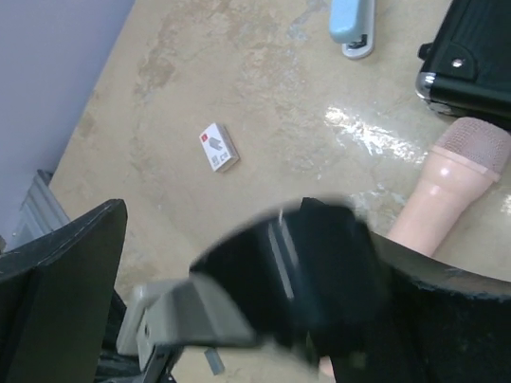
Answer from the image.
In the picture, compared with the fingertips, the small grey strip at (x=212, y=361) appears lower.
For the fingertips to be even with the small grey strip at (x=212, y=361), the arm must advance 0.4 inches.
